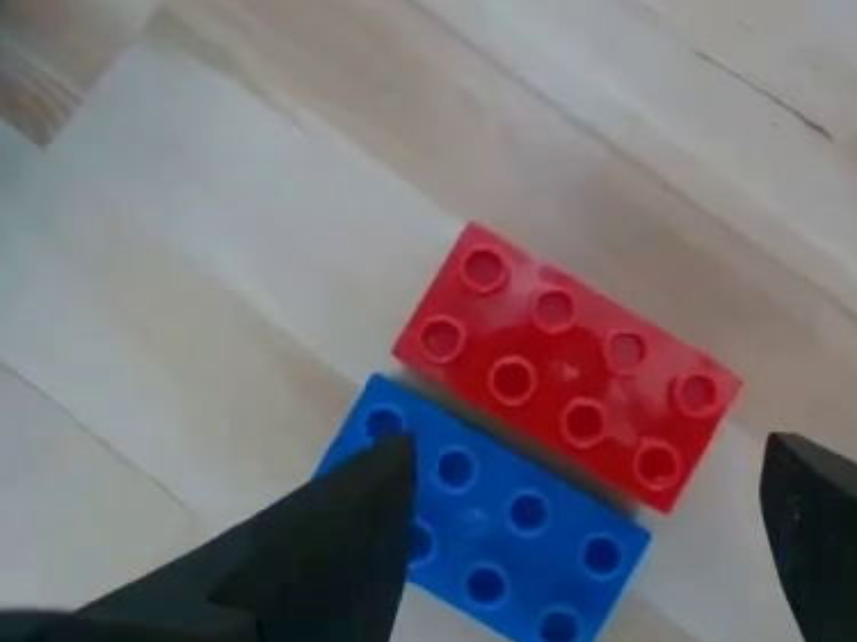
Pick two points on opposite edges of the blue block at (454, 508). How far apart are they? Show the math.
Actual size ~ 6.3 cm
Edges: (333, 437), (615, 603)
Apparent size = sqrt((615 - 333)**2 + (603 - 437)**2) = 327 px
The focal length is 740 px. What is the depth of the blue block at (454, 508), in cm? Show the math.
Depth = focal length * actual size / apparent size = 740 * 6.3 / 327 = 14.3 cm
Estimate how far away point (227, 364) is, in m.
0.17
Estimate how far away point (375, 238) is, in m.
0.17
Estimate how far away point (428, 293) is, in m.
0.15
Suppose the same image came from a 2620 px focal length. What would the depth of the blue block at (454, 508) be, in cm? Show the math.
Depth = focal length * actual size / apparent size = 2620 * 6.3 / 327 = 50.5 cm
